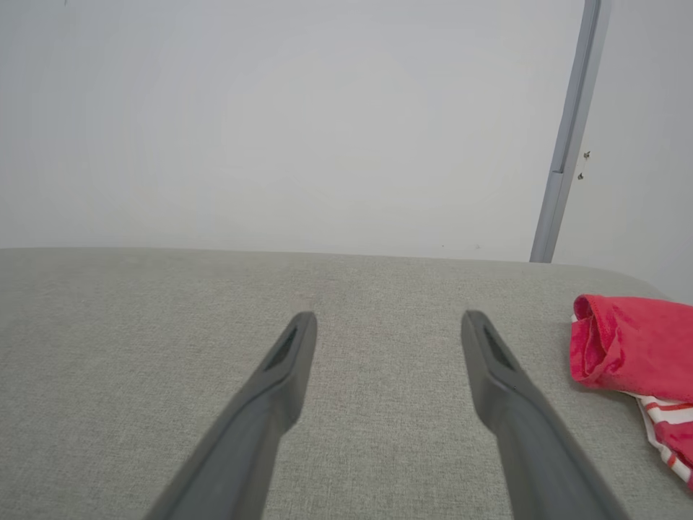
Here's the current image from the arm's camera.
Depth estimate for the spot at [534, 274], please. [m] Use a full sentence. In camera coordinates, the spot at [534, 274] has a depth of 0.440 m.
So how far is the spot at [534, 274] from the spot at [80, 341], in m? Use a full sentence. The Euclidean distance from the spot at [534, 274] to the spot at [80, 341] measures 0.488 m.
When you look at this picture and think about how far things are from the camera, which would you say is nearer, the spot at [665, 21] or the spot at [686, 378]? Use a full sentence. Of the spot at [665, 21] and the spot at [686, 378], the camera is closer to the spot at [686, 378].
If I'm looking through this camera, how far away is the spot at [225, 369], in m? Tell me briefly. The spot at [225, 369] sits 0.291 m from the camera.
